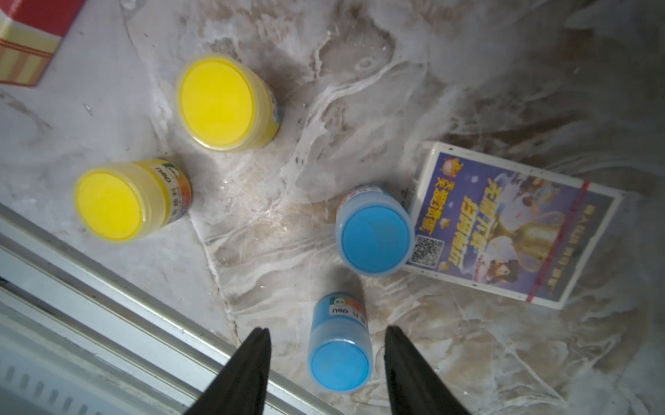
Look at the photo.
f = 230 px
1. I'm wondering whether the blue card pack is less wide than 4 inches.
yes
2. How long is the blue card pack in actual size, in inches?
3.5 inches
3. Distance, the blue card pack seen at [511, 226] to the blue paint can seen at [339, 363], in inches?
4.1 inches
